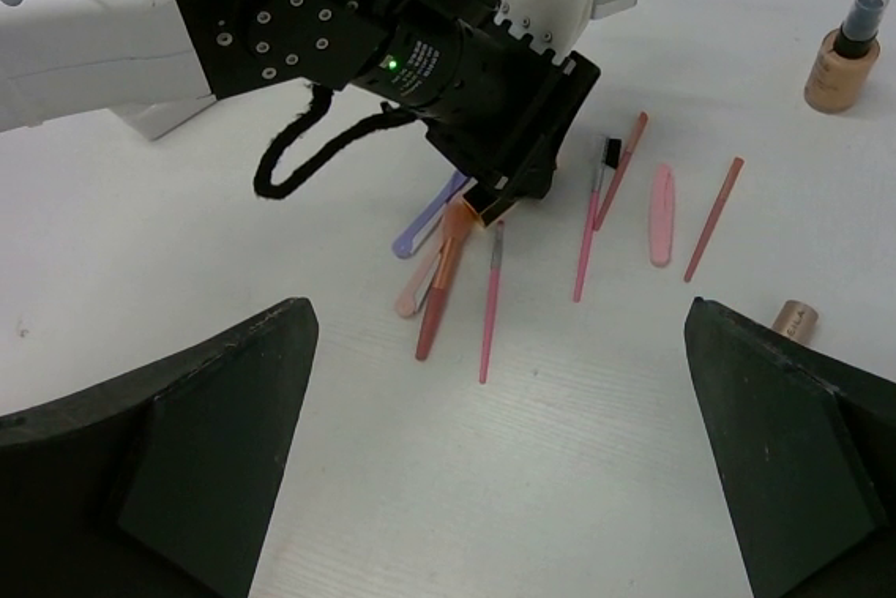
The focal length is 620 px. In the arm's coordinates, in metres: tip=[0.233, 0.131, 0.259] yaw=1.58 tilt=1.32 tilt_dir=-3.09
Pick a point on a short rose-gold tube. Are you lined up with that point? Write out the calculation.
Short rose-gold tube: at (791, 319)
Spot straight below the gripper: (575, 446)
Offset right in the picture: about 0.136 m
Offset up in the picture: about 0.068 m
Picture right, in the arm's axes = (cos(yaw), sin(yaw)) = (cos(1.58), sin(1.58)) = (-0.009, 1.000)
Picture up, in the arm's axes = (-sin(yaw), cos(yaw)) = (-1.000, -0.009)
Move = offset right * picture right + offset up * picture up = 0.136 * (-0.009, 1.000) + 0.068 * (-1.000, -0.009) = (-0.069, 0.135) m
New position = tip + move = (0.233, 0.131) + (-0.069, 0.135) = (0.164, 0.266) m
Length of the move = sqrt((-0.069)^2 + 0.135^2) = 0.152 m
Lined up (within 0.02 m)? 0.152 >= 0.02, so no
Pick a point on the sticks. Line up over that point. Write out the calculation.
Sticks: at (491, 299)
Spot straight below the gripper: (575, 446)
Offset right in the picture: about -0.053 m
Offset up in the picture: about 0.098 m
Picture right, in the arm's axes = (cos(yaw), sin(yaw)) = (cos(1.58), sin(1.58)) = (-0.009, 1.000)
Picture up, in the arm's axes = (-sin(yaw), cos(yaw)) = (-1.000, -0.009)
Move = offset right * picture right + offset up * picture up = -0.053 * (-0.009, 1.000) + 0.098 * (-1.000, -0.009) = (-0.098, -0.054) m
New position = tip + move = (0.233, 0.131) + (-0.098, -0.054) = (0.135, 0.077) m
Length of the move = sqrt((-0.098)^2 + (-0.054)^2) = 0.112 m
Lined up before moving (within 0.02 m)? 0.112 >= 0.02, so no
